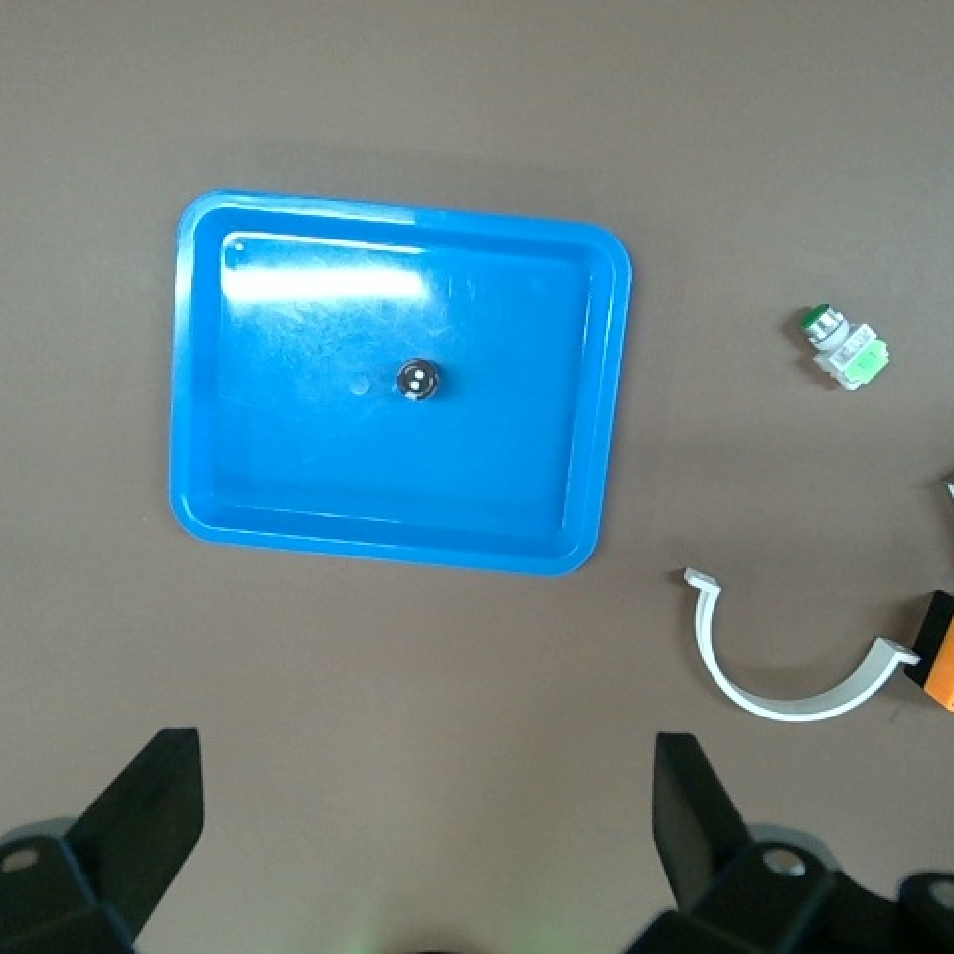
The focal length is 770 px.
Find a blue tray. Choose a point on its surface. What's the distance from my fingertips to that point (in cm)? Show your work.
Where the fingertips would meet: at (426, 776), depth ≈ 16.4 cm
Blue tray: at (307, 297), depth ≈ 59.1 cm
Forward = object depth − fingertip depth = 59.1 − 16.4 = 42.7 cm
Right of the fingertips ≈ -11.9 cm
Down from the fingertips ≈ -20.7 cm
Total distance = √(forward² + right² + down²) = √(42.7² + (-11.9)² + (-20.7)²) = 48.9 cm
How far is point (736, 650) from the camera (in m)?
0.64
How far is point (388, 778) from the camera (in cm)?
66.2
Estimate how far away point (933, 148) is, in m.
0.56
